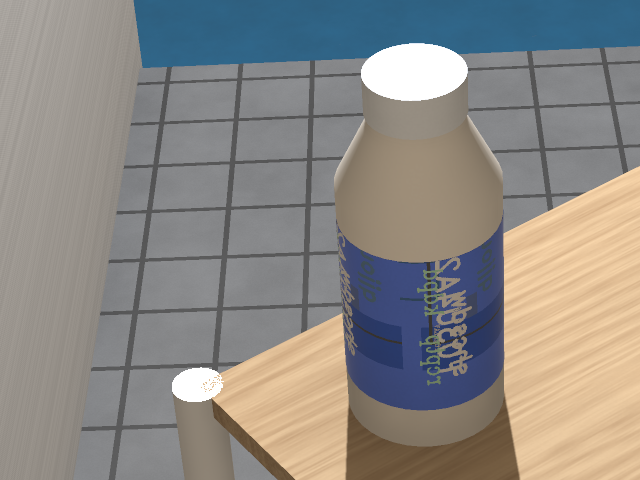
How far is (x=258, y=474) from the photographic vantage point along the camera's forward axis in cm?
104.7

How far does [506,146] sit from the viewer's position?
4.189ft

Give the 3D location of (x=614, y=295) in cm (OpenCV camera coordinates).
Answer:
(9.8, 1.9, 66.1)

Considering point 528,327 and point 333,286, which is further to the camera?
point 333,286

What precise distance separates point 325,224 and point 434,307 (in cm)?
64.8

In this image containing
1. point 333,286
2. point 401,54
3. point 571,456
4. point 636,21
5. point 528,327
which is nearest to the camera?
point 401,54

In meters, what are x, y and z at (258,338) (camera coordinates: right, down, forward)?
(-0.035, 0.057, 1.137)

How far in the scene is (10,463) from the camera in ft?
2.933

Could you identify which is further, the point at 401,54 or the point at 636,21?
the point at 636,21

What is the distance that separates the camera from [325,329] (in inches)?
25.81

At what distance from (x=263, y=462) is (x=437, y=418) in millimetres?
57

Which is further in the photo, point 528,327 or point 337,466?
point 528,327

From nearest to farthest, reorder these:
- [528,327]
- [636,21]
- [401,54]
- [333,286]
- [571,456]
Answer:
[401,54], [571,456], [528,327], [333,286], [636,21]

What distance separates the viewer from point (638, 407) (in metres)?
0.616

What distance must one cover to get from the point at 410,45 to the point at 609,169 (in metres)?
0.701

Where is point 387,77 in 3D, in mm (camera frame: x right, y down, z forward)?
(19, -45, 553)

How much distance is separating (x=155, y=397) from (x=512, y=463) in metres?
0.525

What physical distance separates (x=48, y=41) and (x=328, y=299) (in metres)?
0.241

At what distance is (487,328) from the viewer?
0.590 m

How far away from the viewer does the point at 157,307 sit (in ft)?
3.824

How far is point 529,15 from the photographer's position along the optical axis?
112.12 inches

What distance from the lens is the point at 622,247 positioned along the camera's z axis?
0.681 meters
